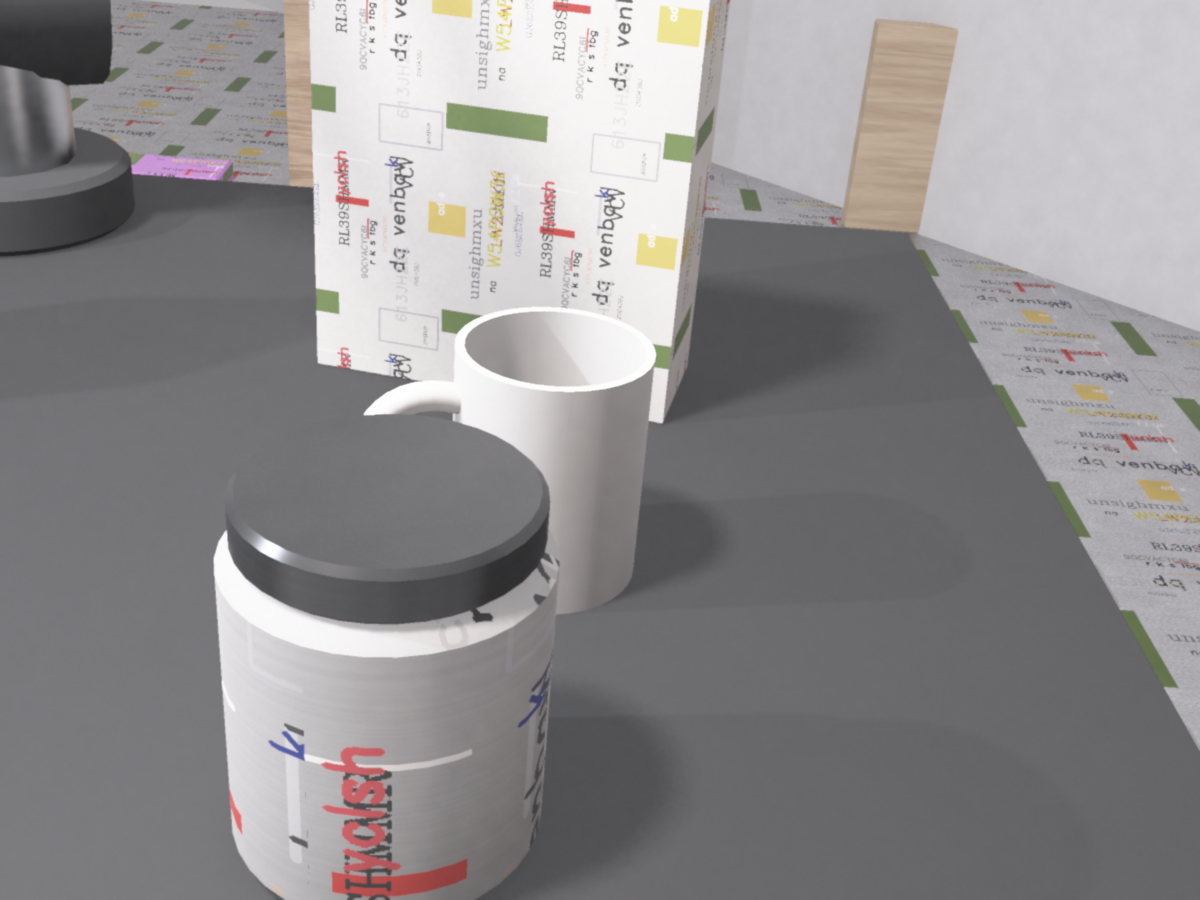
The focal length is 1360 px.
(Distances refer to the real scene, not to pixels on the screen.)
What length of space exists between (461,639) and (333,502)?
4.5cm

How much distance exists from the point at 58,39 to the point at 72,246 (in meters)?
0.108

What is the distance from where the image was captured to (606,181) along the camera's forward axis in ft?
1.842

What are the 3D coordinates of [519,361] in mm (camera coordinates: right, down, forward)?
(-29, -32, 495)

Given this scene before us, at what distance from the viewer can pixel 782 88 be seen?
129.58 inches

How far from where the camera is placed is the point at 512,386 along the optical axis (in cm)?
43.4

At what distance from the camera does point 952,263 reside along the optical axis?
2.980m

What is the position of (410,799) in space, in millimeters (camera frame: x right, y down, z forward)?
(-45, 83, 324)

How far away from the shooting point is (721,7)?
556mm

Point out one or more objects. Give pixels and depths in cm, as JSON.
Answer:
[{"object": "mug", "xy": [559, 427], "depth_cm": 43.8}]

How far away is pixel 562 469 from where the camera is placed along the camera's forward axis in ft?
1.463

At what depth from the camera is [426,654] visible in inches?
12.01

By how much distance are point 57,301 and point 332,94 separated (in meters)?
0.201

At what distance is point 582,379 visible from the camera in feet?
1.640

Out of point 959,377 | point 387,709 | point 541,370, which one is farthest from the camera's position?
point 959,377

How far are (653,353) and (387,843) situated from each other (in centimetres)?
19.7

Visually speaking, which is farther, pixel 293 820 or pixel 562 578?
pixel 562 578

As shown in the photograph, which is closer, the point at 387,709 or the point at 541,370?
the point at 387,709
